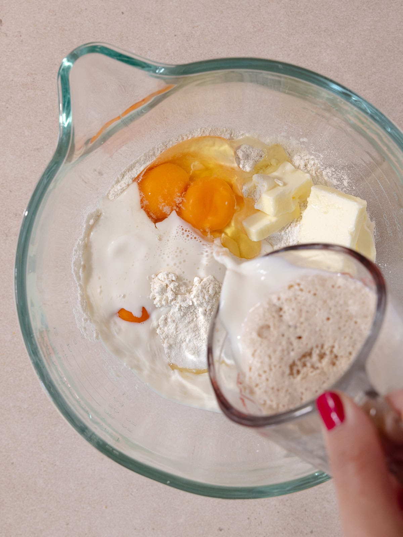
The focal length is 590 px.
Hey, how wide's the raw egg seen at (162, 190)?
3.8 cm.

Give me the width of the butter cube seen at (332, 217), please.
3.8 cm.

